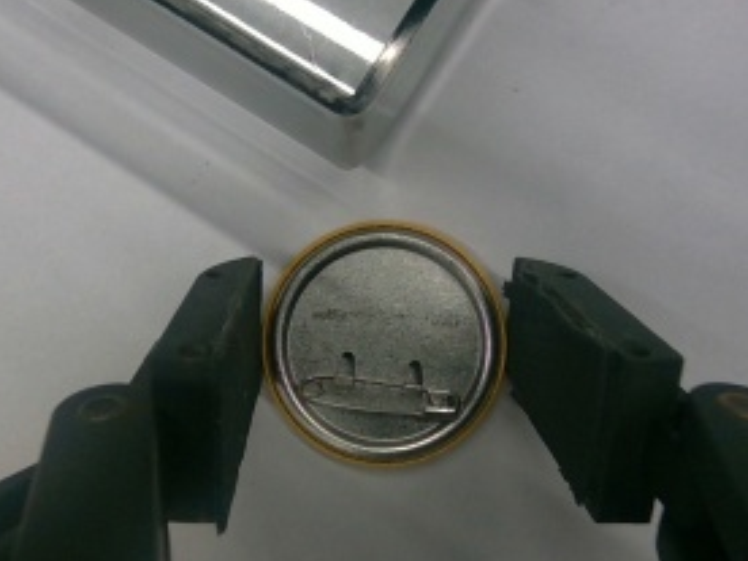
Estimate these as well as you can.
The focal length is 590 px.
- Could you tell me whether the pin-back button badge would fit into a gap 20 millimeters wide?
- nope
- The pin-back button badge — depth?
- 90 millimeters
